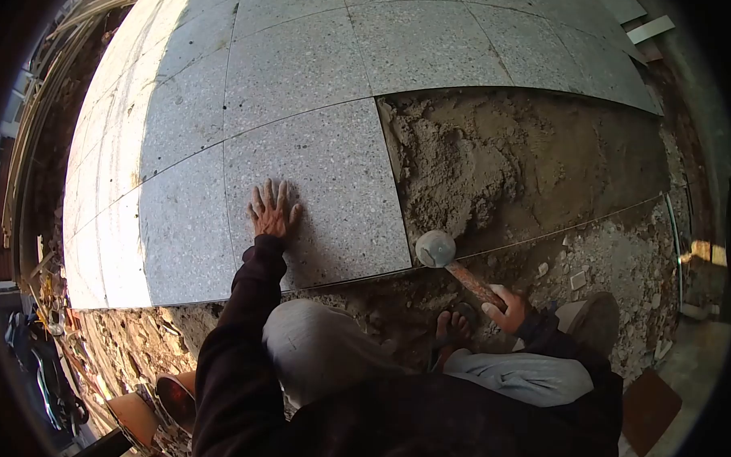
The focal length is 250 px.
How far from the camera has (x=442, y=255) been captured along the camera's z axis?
36.5 cm

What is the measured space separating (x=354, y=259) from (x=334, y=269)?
48 millimetres

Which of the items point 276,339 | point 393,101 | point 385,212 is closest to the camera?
point 276,339

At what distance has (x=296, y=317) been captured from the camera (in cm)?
29.9

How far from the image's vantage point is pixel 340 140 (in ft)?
1.721

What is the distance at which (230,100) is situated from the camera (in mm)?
551

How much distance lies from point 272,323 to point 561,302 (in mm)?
771

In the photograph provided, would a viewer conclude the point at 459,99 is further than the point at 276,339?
Yes

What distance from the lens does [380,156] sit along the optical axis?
0.519 metres

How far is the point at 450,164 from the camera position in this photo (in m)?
0.540

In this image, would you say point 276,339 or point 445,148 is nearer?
point 276,339

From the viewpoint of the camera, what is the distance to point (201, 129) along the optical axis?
55.1 cm

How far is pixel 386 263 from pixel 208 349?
37.1cm

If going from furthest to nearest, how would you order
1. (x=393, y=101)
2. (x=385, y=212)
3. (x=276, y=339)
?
(x=393, y=101)
(x=385, y=212)
(x=276, y=339)

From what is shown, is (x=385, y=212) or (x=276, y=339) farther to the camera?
(x=385, y=212)

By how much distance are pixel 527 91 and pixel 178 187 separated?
1.051 m

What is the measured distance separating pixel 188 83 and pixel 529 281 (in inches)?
48.43

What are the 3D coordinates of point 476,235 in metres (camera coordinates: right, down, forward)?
(0.259, 0.015, 0.540)

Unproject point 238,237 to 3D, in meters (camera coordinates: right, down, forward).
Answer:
(-0.298, 0.020, 0.529)

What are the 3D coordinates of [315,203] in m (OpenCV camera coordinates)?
(-0.106, -0.054, 0.522)

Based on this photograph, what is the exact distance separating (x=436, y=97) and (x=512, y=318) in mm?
533

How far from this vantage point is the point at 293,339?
282 mm

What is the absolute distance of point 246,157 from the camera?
538 mm
